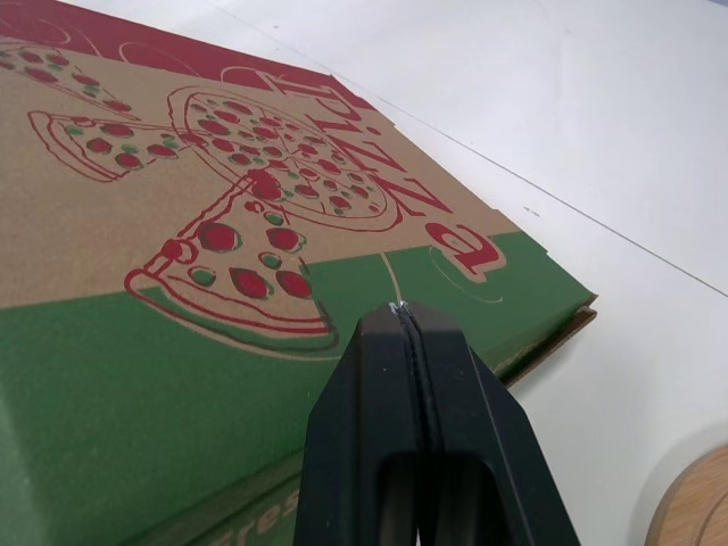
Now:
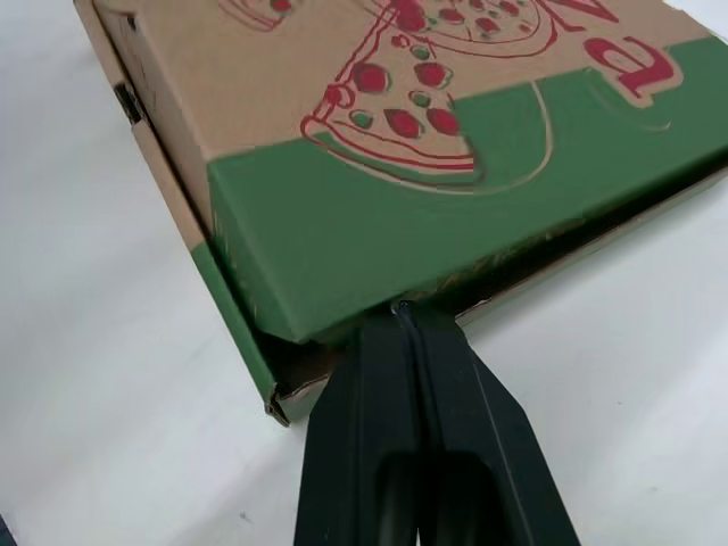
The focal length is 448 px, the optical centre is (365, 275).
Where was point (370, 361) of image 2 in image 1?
on the gripper
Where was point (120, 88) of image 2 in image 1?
out of view
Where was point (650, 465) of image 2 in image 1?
out of view
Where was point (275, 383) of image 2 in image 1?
on the gripper
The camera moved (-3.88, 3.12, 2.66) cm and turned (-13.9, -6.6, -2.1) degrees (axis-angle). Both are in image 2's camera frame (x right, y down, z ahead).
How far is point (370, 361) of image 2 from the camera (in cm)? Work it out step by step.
Same point in image 1: it moves with the camera, so can't triangulate
Estimated depth ≈ 7.3 cm
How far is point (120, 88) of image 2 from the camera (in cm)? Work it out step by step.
Same point in image 1: out of view, so can't triangulate
Estimated depth ≈ 15.1 cm
